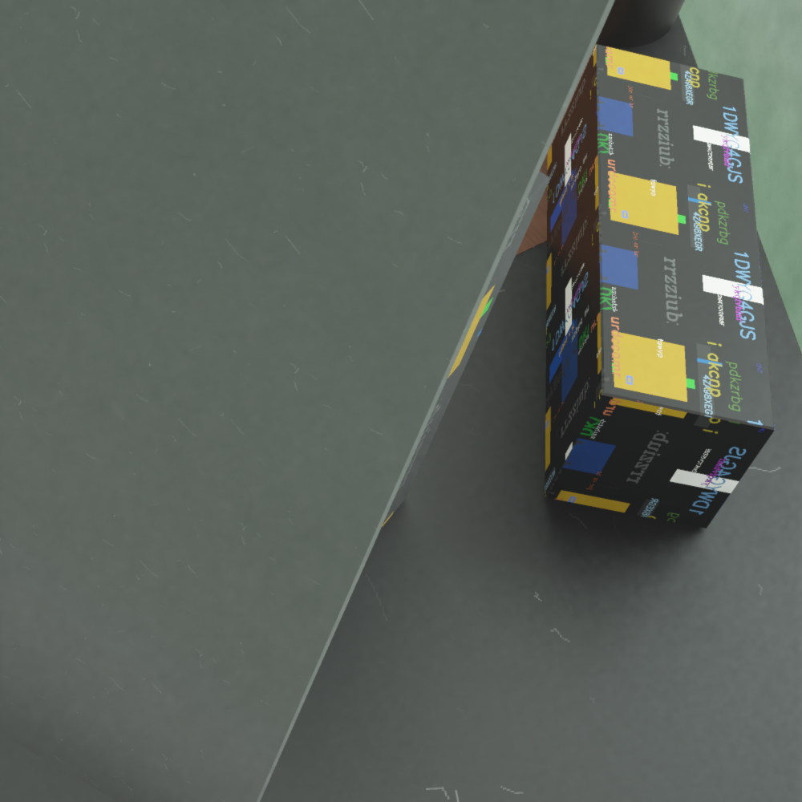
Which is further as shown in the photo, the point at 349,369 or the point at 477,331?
the point at 477,331

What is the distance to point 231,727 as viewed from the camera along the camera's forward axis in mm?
509

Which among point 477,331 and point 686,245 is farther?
point 686,245

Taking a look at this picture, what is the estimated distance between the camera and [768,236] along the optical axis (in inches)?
62.86

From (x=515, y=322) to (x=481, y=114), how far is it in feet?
1.665

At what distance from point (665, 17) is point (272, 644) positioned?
579 mm

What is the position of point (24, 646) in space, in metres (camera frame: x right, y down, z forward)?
(-0.108, 0.070, 0.530)

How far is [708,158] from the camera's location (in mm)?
816

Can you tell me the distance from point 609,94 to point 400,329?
1.572ft

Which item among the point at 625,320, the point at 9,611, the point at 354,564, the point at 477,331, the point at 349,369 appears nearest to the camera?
the point at 349,369

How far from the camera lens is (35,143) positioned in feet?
1.251

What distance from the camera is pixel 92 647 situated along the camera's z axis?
0.513 metres

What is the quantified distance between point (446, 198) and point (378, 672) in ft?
1.280

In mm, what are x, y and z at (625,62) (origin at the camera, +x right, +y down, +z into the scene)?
(102, -154, 841)

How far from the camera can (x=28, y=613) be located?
516mm

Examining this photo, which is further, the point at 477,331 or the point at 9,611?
the point at 477,331

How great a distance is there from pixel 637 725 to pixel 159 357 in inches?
14.47

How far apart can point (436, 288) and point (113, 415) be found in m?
0.109

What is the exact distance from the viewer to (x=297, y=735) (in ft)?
2.235

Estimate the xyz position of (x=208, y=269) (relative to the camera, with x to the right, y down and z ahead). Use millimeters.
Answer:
(-40, -27, 384)

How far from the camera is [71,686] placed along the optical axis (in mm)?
533

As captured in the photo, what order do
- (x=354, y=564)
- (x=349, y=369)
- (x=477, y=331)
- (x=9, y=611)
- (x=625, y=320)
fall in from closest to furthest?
(x=349, y=369) < (x=354, y=564) < (x=9, y=611) < (x=477, y=331) < (x=625, y=320)

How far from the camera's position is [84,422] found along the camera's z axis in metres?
0.441
